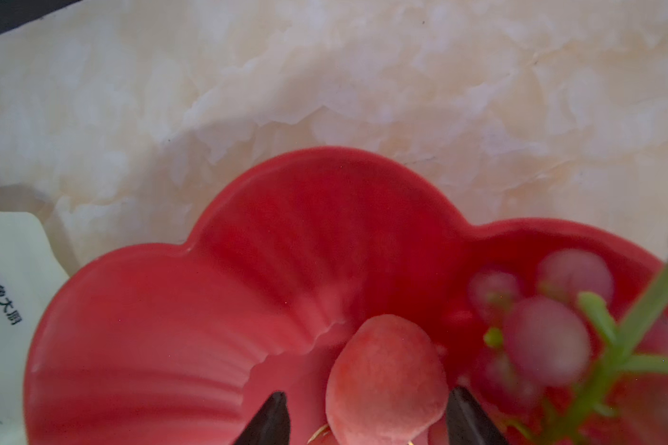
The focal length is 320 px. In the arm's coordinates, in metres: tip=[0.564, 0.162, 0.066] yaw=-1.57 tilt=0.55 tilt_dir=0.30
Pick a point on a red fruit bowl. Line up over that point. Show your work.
Red fruit bowl: at (146, 348)
Spot straight below the gripper: (371, 389)
Offset right in the picture ≈ -0.086 m
Offset up in the picture ≈ 0.009 m
Picture right, in the arm's axes = (cos(yaw), sin(yaw)) = (cos(-1.57), sin(-1.57)) = (0.001, -1.000)
Picture up, in the arm's axes = (-sin(yaw), cos(yaw)) = (1.000, 0.001)
Move = offset right × picture right + offset up × picture up = -0.086 × (0.001, -1.000) + 0.009 × (1.000, 0.001) = (0.009, 0.086) m
Target = tip + move = (0.564, 0.162) + (0.009, 0.086) = (0.573, 0.248) m
Length of the move = √(0.009² + 0.086²) = 0.086 m
Lined up already (within 0.02 m)? 0.086 ≥ 0.02, so no
